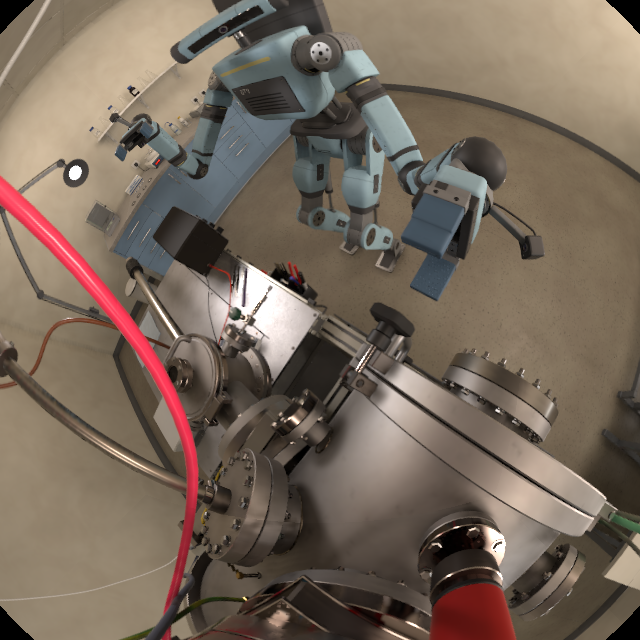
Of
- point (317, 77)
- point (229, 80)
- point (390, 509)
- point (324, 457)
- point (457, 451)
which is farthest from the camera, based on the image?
point (229, 80)

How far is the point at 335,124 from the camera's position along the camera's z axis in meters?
0.789

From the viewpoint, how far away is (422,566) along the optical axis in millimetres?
121

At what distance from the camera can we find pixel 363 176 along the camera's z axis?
91.7cm

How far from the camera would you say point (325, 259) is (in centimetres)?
184.8

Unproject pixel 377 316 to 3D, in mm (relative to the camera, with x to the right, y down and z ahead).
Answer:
(54, -3, 237)

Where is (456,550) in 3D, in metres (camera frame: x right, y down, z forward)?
(0.100, 0.170, 0.117)

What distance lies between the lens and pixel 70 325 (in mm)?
2027

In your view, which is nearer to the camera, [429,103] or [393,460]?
[393,460]

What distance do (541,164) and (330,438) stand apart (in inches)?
101.82

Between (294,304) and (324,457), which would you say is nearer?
(324,457)

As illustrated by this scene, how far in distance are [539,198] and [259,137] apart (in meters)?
2.715

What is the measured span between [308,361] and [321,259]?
3.596 feet

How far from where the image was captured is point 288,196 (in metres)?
2.209

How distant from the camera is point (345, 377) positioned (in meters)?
0.250

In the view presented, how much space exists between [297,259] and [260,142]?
5.193 ft

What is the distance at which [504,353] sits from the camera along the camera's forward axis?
121.5 centimetres

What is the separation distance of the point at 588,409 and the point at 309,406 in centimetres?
177.6

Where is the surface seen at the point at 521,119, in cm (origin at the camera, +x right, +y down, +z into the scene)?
(205.0, -204.0, 147.4)

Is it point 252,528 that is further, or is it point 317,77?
point 317,77

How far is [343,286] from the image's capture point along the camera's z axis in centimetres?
173.1

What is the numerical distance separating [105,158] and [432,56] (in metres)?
3.450

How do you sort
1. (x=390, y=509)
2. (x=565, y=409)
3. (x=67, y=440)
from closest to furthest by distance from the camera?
(x=390, y=509) < (x=565, y=409) < (x=67, y=440)
